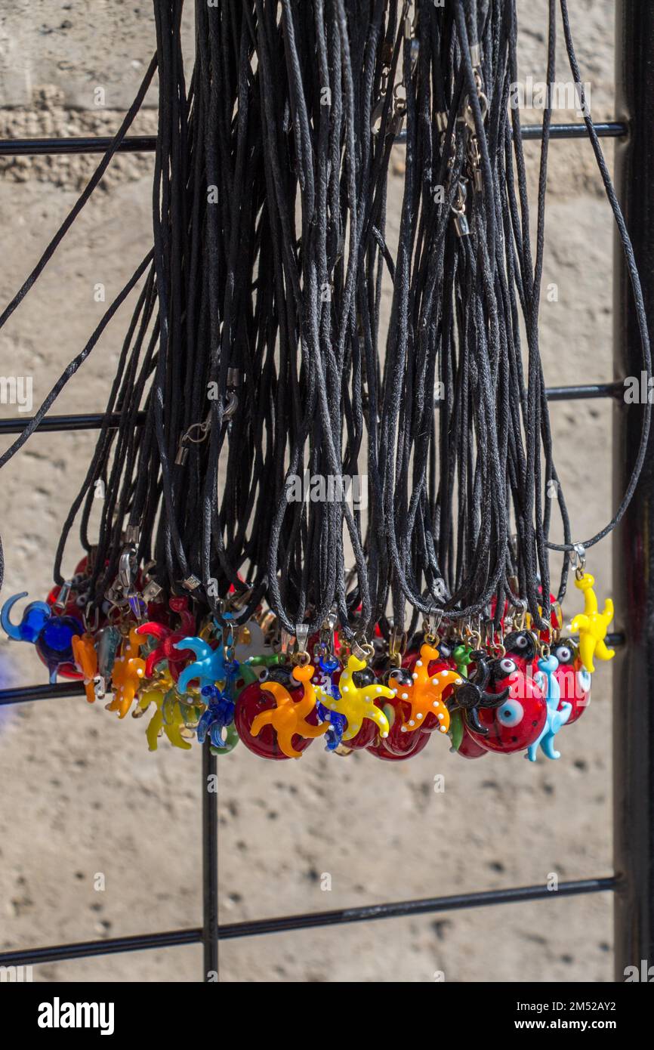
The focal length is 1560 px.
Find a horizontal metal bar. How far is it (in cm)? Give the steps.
Position in the image: (416, 909)
Opposite edges: (0, 960), (613, 884)
Size in the image = sqrt((613 - 0)^2 + (960 - 884)^2) = 618 px
True size: about 23.3 cm
Depth = focal length * true size / size in the image = 1560 * 23.3 / 618 = 58.8 cm
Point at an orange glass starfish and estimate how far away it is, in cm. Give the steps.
Position in the image: (427, 692)
Opposite edges: (419, 727), (433, 646)
Size in the image = sqrt((433 - 419)^2 + (727 - 646)^2) = 82 px
True size: about 2.5 cm
Depth = focal length * true size / size in the image = 1560 * 2.5 / 82 = 47.6 cm
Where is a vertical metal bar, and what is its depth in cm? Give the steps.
Position in the image: (209, 866)
Opposite edges: (207, 737), (211, 980)
Size in the image = sqrt((211 - 207)^2 + (980 - 737)^2) = 243 px
True size: about 8.8 cm
Depth = focal length * true size / size in the image = 1560 * 8.8 / 243 = 56.5 cm
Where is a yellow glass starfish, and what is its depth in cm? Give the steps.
Position in the image: (290, 713)
Opposite edges: (282, 750), (300, 667)
Size in the image = sqrt((300 - 282)^2 + (750 - 667)^2) = 85 px
True size: about 2.6 cm
Depth = focal length * true size / size in the image = 1560 * 2.6 / 85 = 47.7 cm
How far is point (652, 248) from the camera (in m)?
0.539
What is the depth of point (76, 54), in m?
0.703
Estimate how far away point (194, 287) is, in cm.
47.8
